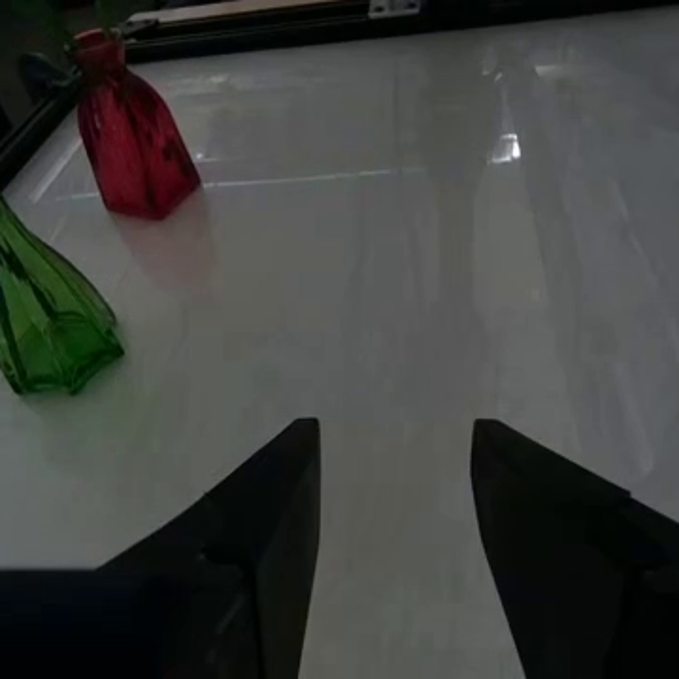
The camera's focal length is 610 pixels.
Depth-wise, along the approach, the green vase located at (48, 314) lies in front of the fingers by 175 mm.
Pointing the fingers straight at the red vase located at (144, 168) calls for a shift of 143 mm left and 28 mm up.
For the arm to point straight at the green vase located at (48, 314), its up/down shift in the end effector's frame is 28 mm down.
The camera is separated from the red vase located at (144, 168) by 394 mm.
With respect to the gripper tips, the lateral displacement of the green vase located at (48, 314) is 151 mm left.
